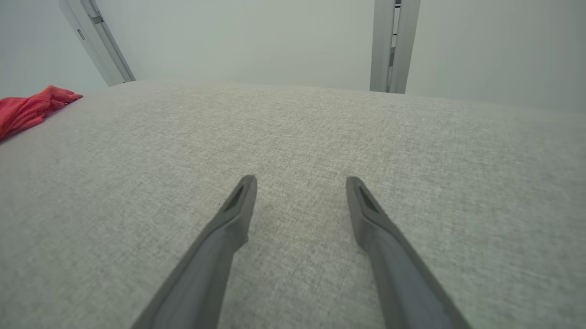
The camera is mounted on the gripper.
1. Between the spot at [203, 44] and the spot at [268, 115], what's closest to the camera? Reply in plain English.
The spot at [268, 115], it seems.
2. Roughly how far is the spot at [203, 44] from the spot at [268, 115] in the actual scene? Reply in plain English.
Roughly 601 millimeters.
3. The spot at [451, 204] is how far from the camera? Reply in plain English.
I'd say 99 millimeters.
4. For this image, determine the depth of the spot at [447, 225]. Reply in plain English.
Estimated at 91 millimeters.
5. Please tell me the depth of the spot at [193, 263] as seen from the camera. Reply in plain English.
It's about 64 millimeters away.
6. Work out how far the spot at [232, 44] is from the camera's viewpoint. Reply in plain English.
Somewhere near 607 millimeters.
